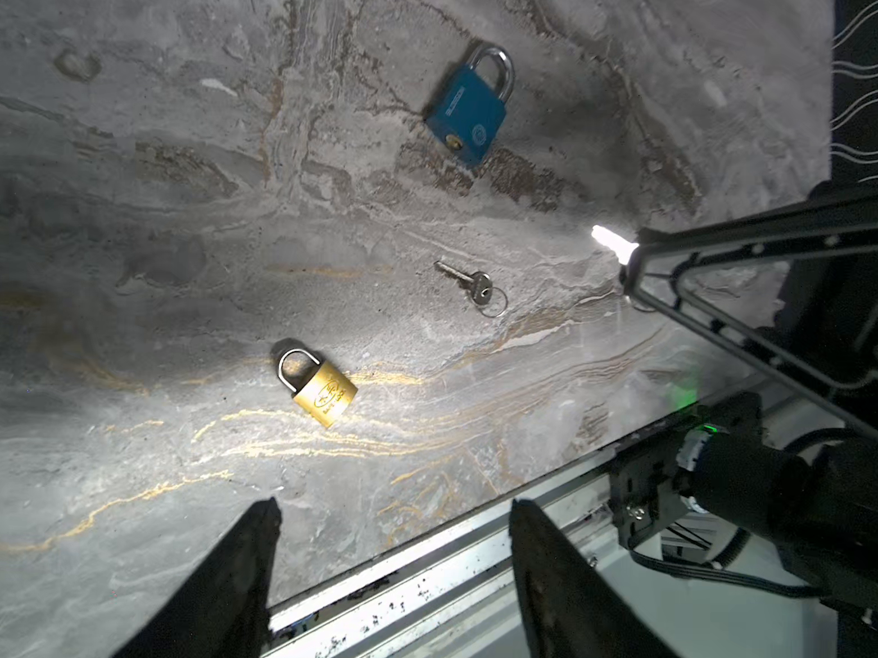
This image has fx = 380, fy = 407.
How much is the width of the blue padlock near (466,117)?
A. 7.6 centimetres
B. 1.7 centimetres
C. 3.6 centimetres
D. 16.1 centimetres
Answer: C
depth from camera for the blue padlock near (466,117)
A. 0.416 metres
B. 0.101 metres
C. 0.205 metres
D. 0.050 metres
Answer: C
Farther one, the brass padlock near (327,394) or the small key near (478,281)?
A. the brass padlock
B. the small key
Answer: B
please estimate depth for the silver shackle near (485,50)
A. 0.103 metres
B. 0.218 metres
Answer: B
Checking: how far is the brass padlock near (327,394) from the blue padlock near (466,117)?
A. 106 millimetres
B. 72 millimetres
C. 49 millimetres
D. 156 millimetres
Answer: D
